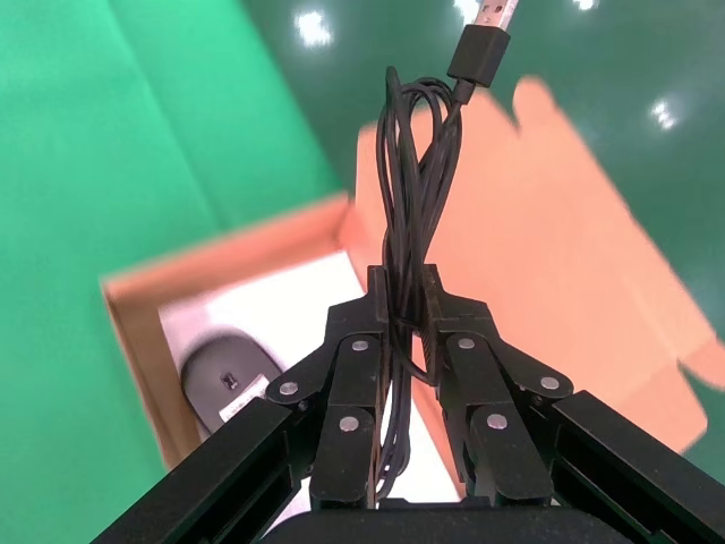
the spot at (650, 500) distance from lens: 3.0 inches.
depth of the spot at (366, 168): 14.0 inches.
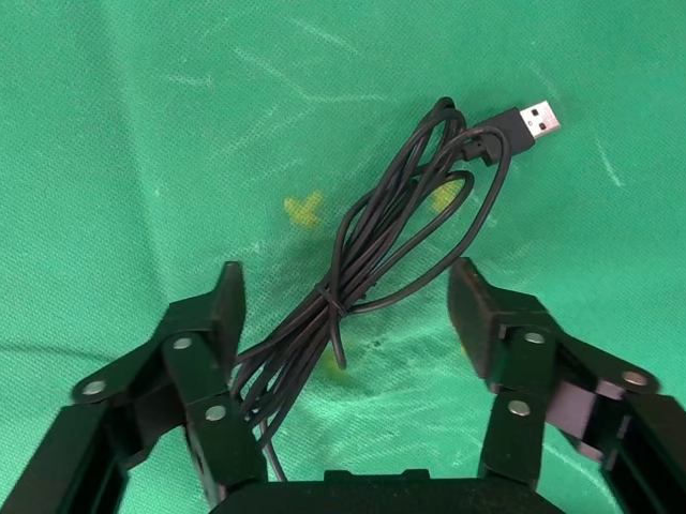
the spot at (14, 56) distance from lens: 5.8 inches.
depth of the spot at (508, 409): 3.6 inches.
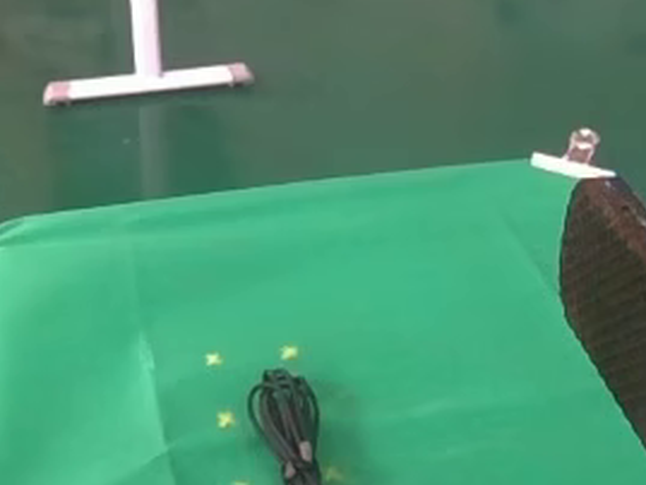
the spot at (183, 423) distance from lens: 30.3 inches.
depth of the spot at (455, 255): 37.3 inches.
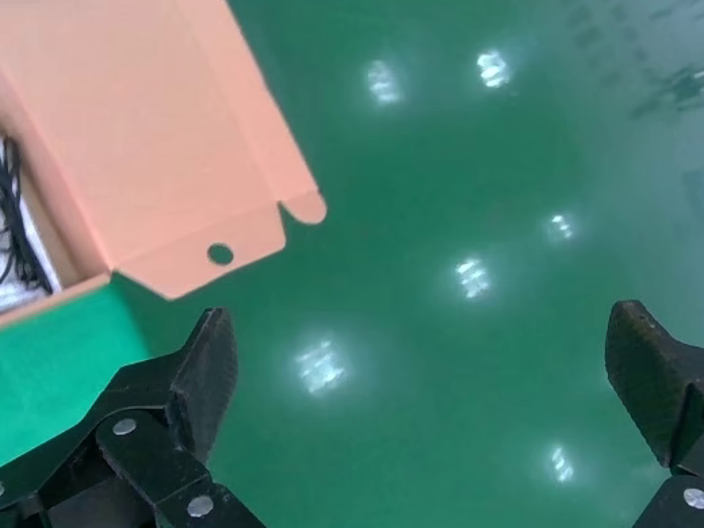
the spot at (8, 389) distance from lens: 18.3 inches.
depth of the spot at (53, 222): 20.0 inches.
